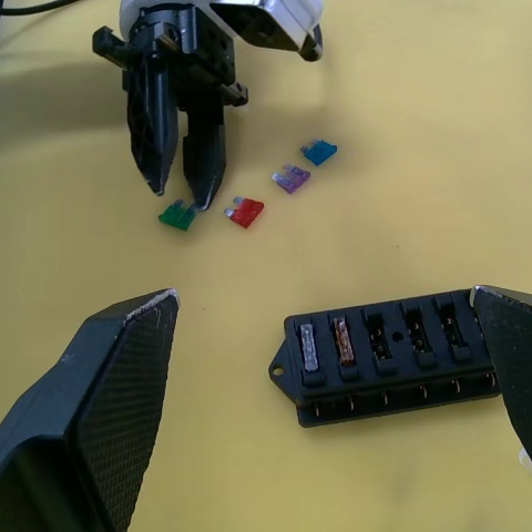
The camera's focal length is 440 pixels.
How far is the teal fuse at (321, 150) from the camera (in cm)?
29.8
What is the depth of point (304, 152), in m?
0.287
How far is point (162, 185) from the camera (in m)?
0.235
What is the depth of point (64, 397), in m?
0.061
